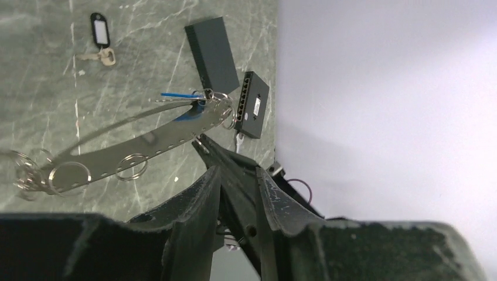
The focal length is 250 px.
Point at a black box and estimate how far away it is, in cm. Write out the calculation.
Location: (206, 32)
Endpoints: (203, 21), (222, 92)
Size in the image = sqrt((222 - 203)^2 + (92 - 21)^2) = 73 px
True size: about 14.8 cm
Depth = focal length * true size / size in the image = 250 * 14.8 / 73 = 50.7 cm
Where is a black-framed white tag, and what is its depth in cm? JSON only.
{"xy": [99, 20], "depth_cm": 35.3}
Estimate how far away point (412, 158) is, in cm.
69.2
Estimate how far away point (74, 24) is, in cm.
32.9
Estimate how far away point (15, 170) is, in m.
0.29
